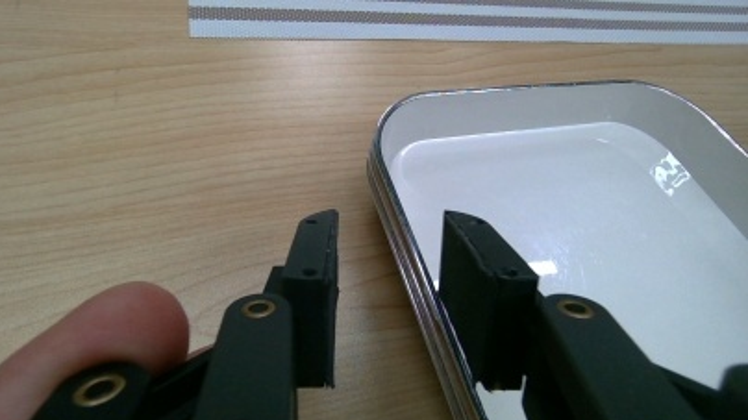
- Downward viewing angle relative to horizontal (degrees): 54
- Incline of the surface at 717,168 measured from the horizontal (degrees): 82
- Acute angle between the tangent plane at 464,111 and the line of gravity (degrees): 4
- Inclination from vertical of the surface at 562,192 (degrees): 88
